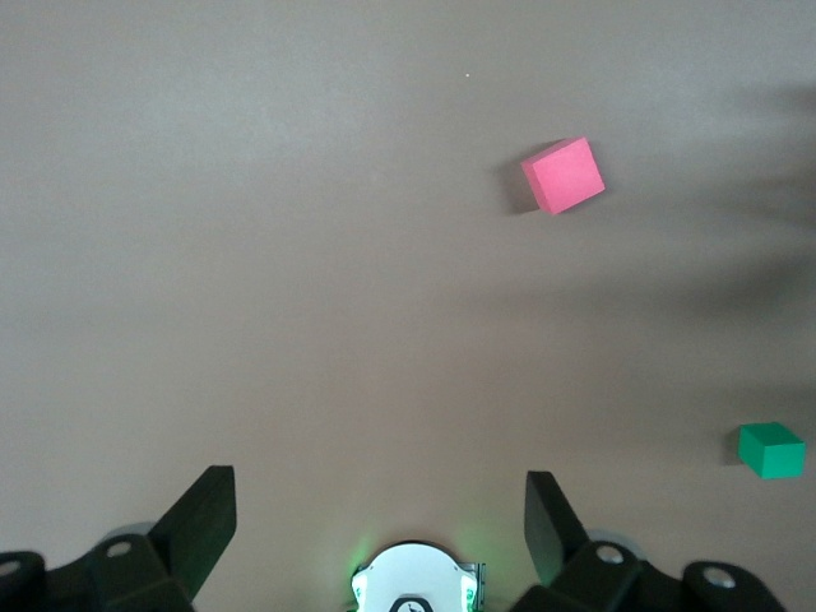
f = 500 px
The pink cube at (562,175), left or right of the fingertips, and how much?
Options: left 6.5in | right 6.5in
right 6.5in

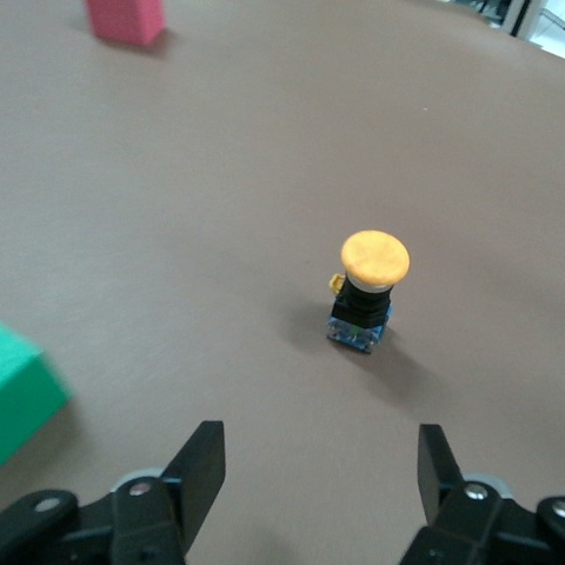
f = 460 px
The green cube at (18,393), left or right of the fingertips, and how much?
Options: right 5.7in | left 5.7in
left 5.7in

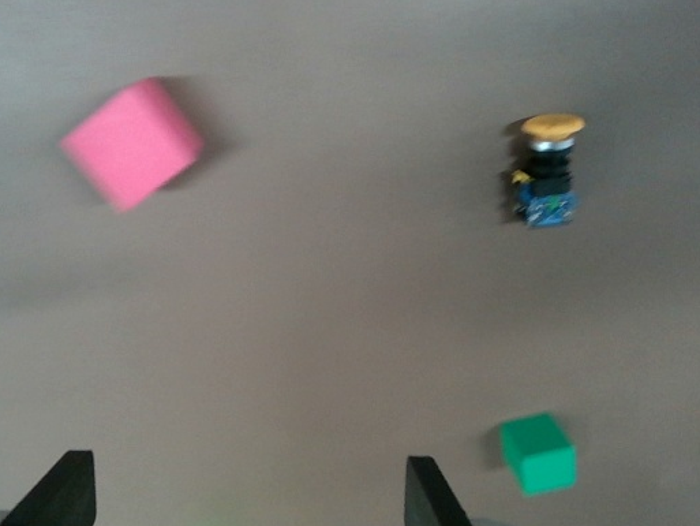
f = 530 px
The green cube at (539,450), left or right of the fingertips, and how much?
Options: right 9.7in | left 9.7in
right 9.7in

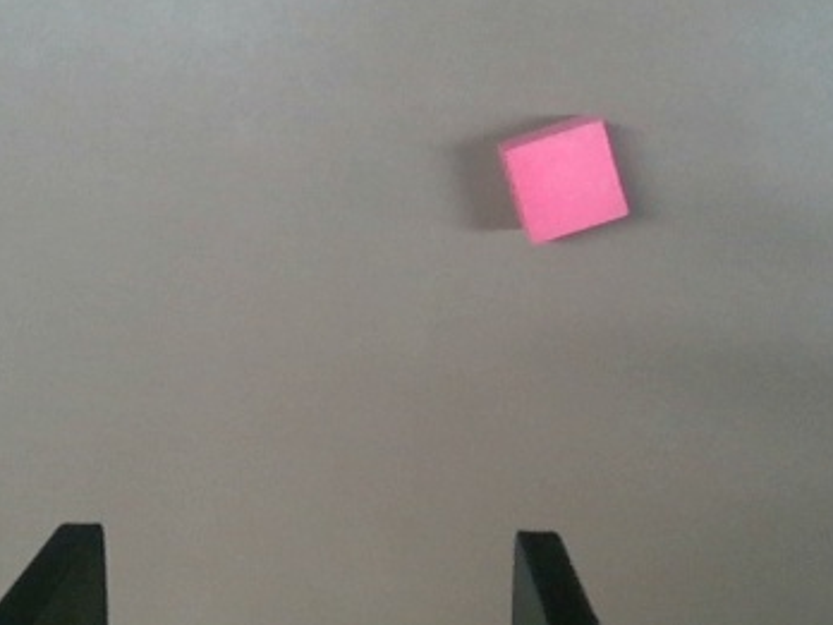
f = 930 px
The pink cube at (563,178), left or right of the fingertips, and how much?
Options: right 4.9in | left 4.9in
right 4.9in

